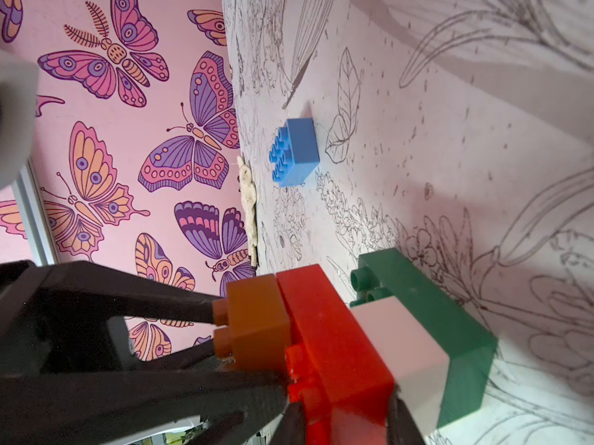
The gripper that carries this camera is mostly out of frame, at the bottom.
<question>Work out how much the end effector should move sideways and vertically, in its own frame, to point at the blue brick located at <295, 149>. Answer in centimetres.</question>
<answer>3.7cm to the left, 3.5cm up</answer>
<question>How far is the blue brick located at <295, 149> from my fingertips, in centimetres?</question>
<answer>17.5cm</answer>
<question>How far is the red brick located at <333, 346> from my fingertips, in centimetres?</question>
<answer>2.0cm</answer>
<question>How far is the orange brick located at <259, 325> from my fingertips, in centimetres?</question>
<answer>3.9cm</answer>
